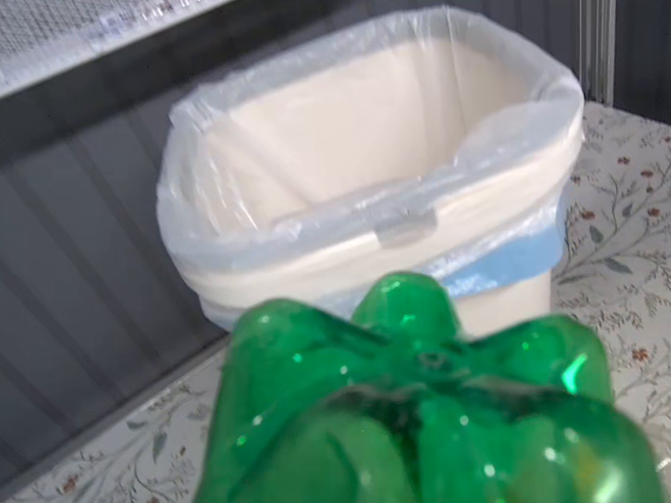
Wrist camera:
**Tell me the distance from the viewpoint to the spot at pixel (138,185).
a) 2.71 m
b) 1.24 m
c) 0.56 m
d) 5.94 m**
c)

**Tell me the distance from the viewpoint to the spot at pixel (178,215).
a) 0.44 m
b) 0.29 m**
b)

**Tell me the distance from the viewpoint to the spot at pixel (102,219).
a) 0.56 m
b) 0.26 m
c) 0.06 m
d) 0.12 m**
a)

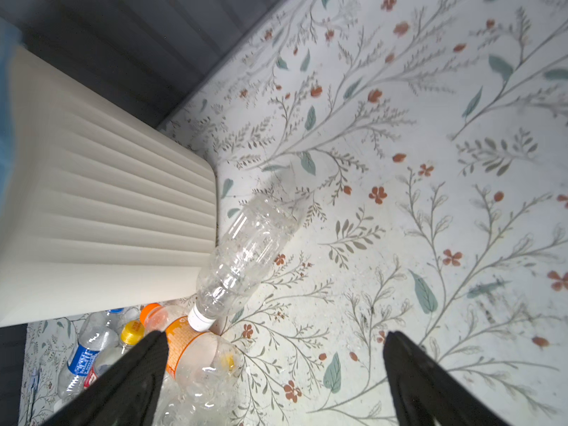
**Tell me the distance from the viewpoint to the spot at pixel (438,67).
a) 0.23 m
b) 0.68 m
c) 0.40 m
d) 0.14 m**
a)

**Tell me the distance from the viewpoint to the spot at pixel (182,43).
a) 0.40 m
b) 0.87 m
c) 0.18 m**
a)

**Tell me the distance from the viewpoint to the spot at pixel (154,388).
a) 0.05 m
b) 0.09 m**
b)

